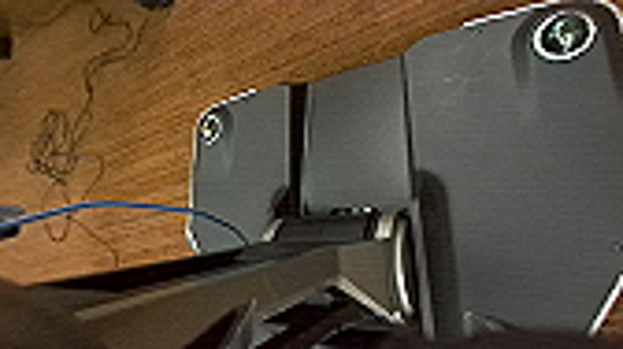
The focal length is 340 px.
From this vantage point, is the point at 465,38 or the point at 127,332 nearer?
the point at 127,332

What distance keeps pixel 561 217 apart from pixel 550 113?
116mm

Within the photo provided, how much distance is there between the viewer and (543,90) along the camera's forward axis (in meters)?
0.38

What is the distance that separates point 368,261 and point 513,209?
0.19 metres

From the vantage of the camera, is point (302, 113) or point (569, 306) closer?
point (569, 306)

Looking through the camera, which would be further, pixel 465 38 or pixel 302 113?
pixel 302 113

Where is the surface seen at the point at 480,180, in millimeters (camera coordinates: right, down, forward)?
(199, 7, 393)

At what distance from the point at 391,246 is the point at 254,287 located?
19.0 cm

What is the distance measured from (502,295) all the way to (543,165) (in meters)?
0.15

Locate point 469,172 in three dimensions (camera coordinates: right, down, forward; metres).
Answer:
(0.189, -0.002, 0.399)

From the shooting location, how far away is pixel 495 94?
1.330ft

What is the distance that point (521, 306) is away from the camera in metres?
0.35

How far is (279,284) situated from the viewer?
0.681 feet

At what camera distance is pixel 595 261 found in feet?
1.11

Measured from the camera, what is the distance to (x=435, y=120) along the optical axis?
43.1 cm

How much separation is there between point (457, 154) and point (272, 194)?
0.921ft

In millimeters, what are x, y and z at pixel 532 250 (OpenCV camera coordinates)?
(239, 83, 362)

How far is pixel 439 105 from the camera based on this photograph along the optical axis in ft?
1.42

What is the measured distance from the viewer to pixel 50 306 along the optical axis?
117 mm

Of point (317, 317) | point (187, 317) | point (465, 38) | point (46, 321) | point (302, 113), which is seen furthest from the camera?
point (302, 113)

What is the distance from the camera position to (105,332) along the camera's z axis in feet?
0.42

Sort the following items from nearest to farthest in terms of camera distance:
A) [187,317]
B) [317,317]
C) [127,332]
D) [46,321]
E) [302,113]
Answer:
1. [46,321]
2. [127,332]
3. [187,317]
4. [317,317]
5. [302,113]

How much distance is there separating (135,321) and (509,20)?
1.585 ft
